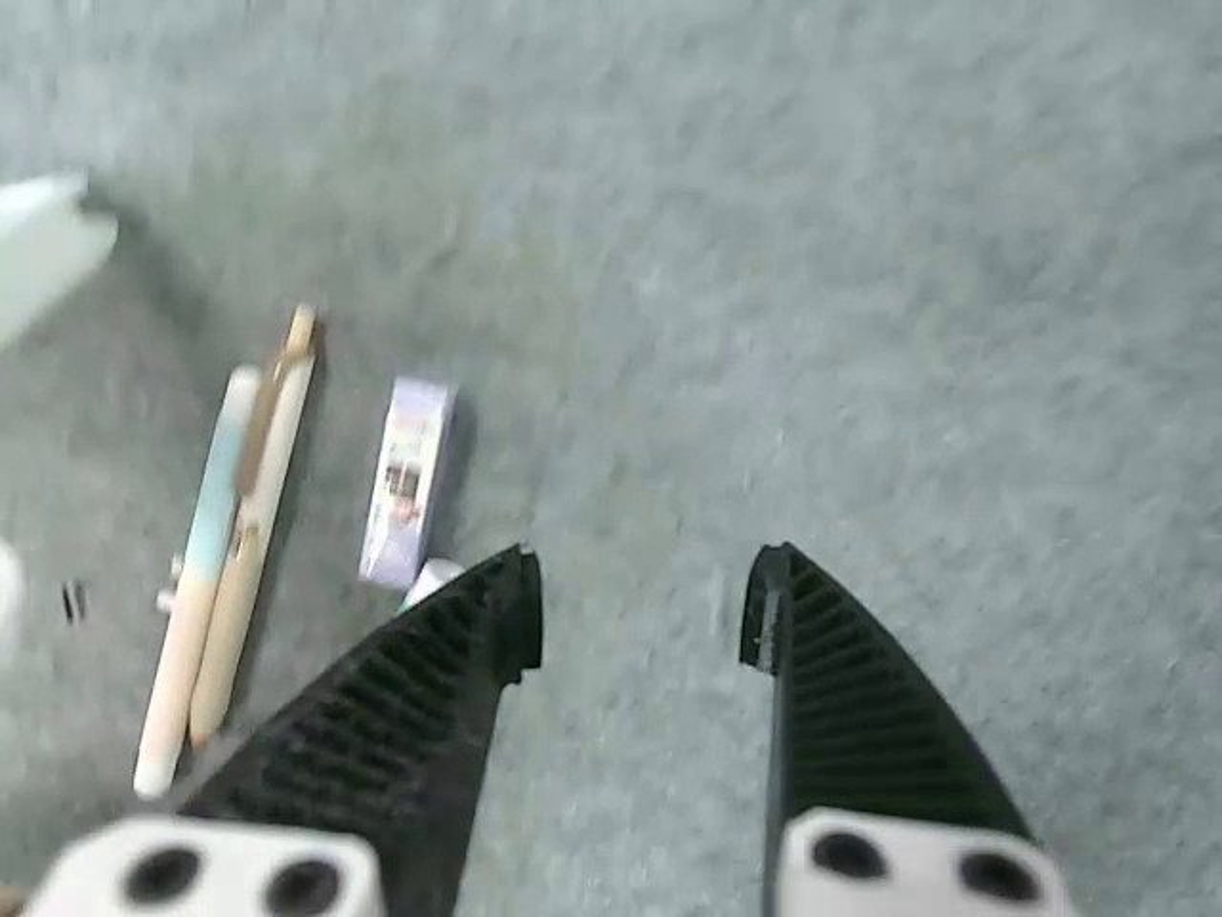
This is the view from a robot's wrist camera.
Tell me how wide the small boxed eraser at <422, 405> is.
Around 18 millimeters
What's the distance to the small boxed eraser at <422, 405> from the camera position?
Around 243 millimeters
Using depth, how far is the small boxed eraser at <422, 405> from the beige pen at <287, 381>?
Around 42 millimeters
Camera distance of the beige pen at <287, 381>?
Around 251 millimeters
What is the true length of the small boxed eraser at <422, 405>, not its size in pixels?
Around 60 millimeters
